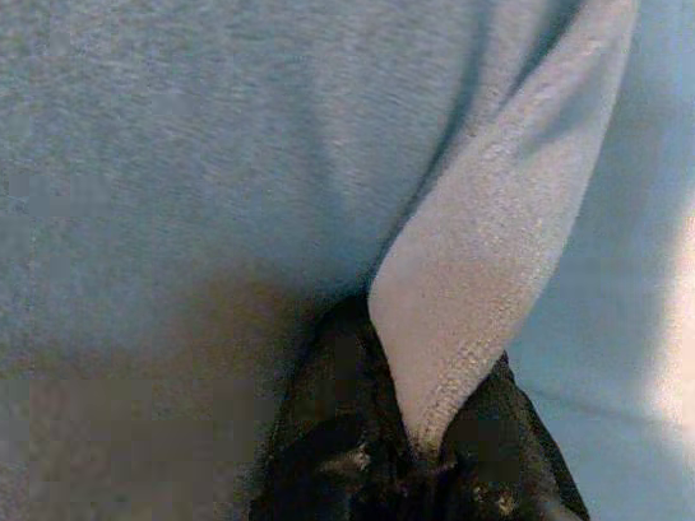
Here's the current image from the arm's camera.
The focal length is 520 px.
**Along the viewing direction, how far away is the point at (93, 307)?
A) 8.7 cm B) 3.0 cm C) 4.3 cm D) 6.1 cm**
D

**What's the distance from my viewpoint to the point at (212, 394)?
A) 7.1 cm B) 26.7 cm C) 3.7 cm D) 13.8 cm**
A

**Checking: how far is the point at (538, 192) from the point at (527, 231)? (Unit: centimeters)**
0.6 cm

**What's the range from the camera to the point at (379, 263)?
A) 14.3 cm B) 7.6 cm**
B

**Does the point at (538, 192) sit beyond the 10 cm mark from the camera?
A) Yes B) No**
B

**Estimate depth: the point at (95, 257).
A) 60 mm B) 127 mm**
A

